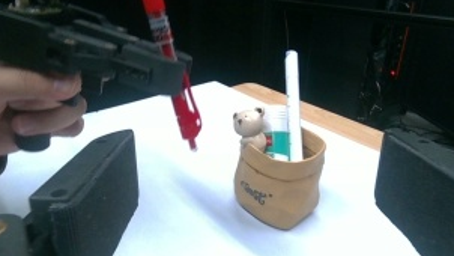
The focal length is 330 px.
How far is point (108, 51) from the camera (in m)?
0.198
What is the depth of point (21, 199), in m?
0.340
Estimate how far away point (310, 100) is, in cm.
163.3
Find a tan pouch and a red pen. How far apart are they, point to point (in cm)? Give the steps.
Tan pouch: pixel (277, 184), depth ~ 28.4 cm
Red pen: pixel (188, 116), depth ~ 22.2 cm
Offset across the image ~ 9.0 cm
Depth offset = 28.4 - 22.2 = 6.2 cm
Straight-line distance = sqrt(offset across the image**2 + depth offset**2) = sqrt(9.0**2 + 6.2**2) = 10.9 cm
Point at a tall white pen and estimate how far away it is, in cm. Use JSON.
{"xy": [293, 85], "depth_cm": 32.3}
